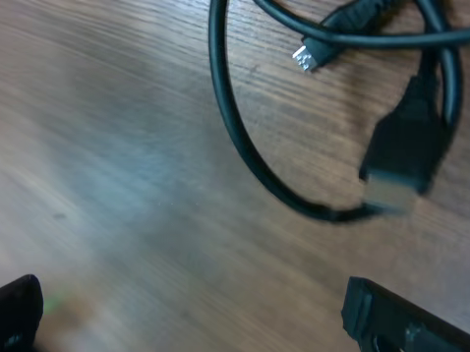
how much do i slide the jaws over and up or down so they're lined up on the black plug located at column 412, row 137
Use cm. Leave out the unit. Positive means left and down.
-6.8, -4.0
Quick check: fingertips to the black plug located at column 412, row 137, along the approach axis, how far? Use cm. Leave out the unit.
2.6
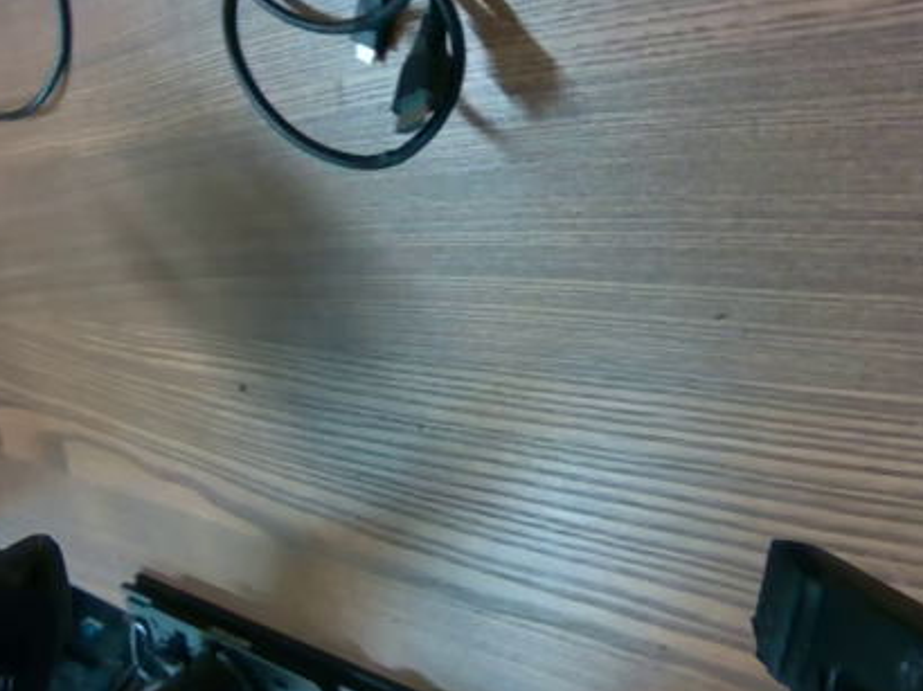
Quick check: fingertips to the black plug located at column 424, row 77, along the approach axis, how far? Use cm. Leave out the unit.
19.8
